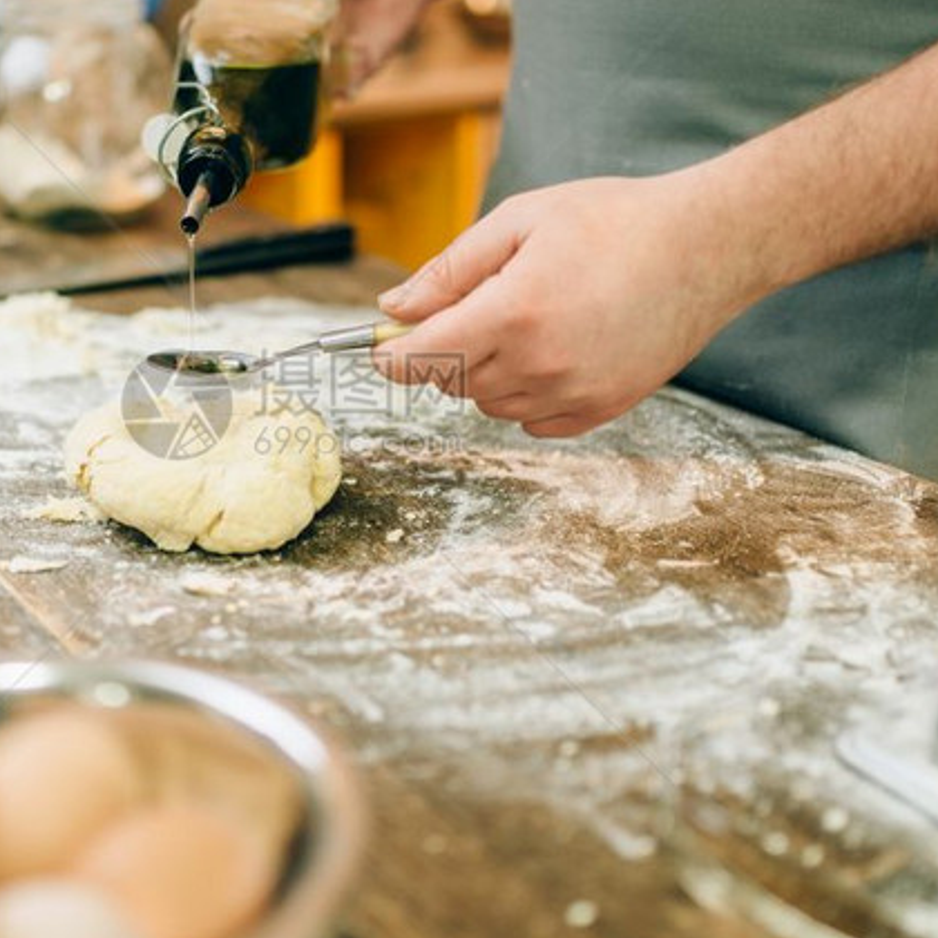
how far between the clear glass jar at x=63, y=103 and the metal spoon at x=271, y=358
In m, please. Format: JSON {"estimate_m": 0.423}
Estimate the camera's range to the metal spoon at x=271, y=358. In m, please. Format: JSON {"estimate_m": 0.932}
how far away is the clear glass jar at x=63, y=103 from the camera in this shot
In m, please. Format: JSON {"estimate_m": 1.306}
